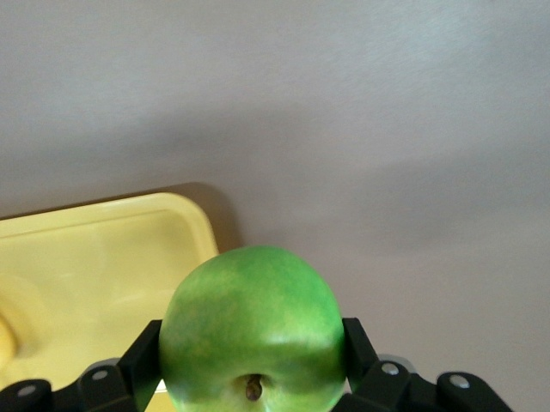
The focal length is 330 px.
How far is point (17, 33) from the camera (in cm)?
26.4
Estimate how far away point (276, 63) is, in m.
0.261
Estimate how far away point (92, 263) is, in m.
0.331
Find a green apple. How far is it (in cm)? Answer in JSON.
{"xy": [251, 339], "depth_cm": 11.9}
